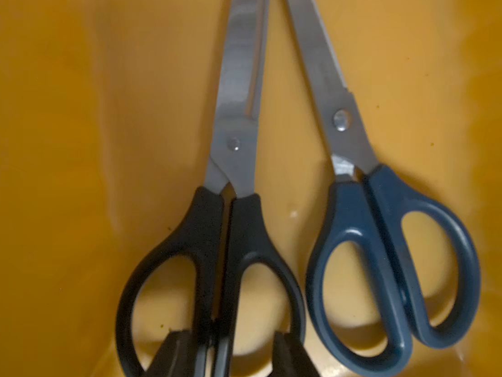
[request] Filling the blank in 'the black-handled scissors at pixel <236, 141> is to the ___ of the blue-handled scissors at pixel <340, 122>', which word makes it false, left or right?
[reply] right
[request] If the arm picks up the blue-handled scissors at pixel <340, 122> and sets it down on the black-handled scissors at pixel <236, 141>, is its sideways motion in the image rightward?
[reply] no
